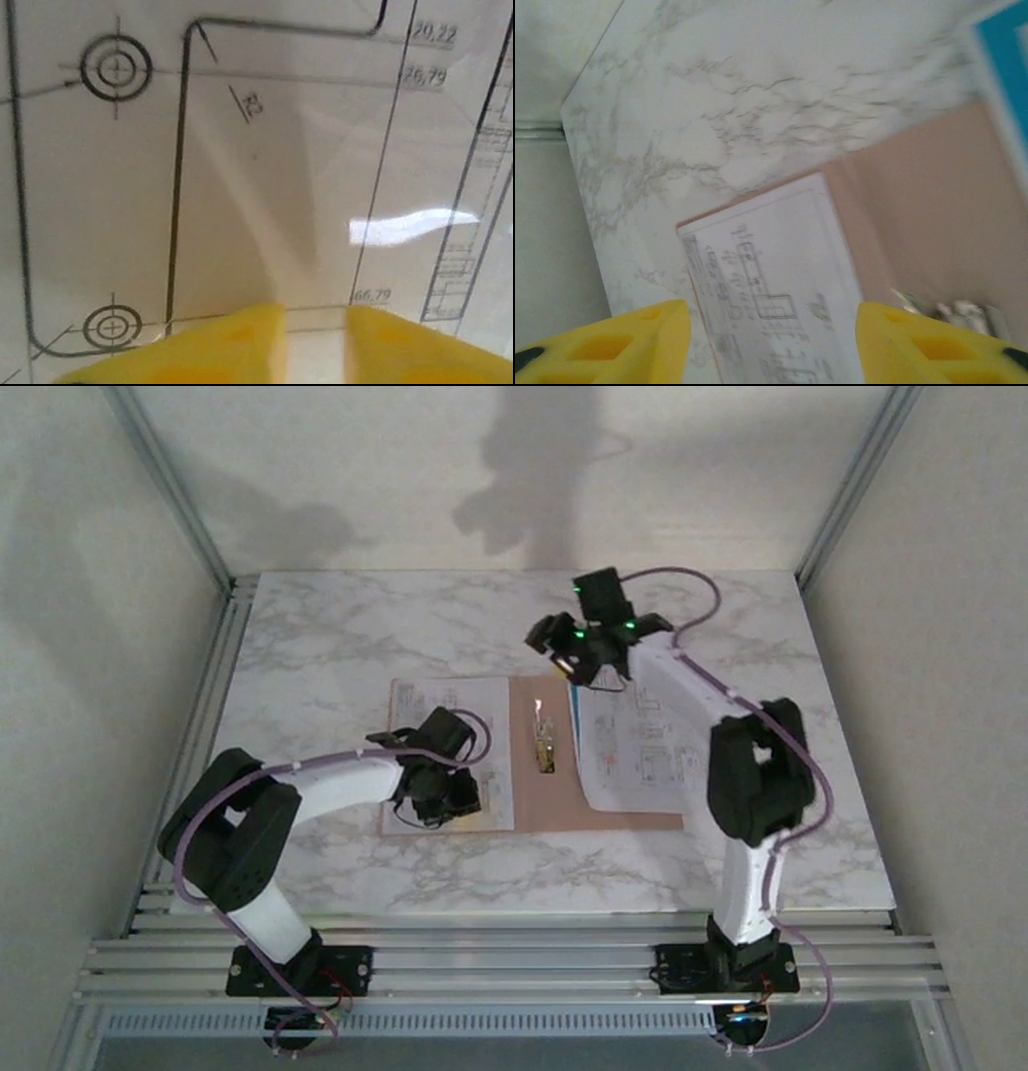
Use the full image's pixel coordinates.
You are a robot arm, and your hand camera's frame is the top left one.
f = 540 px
* **measured distance the white drawing sheet @ (215, 112) to the spot at (450, 94):** 36 mm.
* **the white drawing sheet @ (215, 112) camera range:** 72 mm.
* **the spot at (29, 107) to the spot at (223, 127) straight line:** 23 mm.
